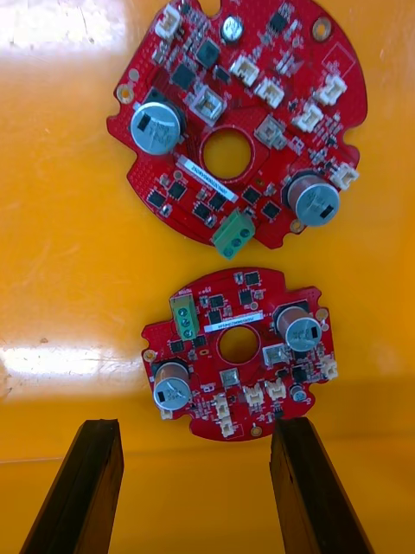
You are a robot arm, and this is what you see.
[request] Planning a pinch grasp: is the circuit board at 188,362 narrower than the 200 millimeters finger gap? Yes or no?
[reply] Yes.
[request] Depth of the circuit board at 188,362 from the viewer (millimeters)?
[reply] 163 millimeters.
